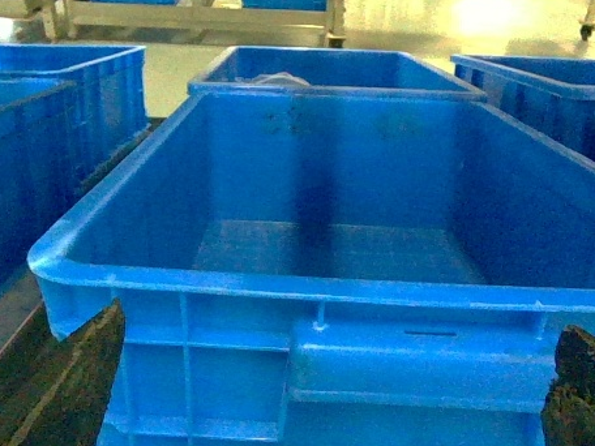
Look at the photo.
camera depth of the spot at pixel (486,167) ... 535 mm
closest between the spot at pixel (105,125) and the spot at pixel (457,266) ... The spot at pixel (457,266)
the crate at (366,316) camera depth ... 197 mm
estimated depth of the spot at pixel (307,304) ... 196 mm
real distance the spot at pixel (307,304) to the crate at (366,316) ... 22 mm
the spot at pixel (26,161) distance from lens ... 503 mm
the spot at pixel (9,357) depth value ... 377 mm
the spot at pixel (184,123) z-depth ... 458 mm
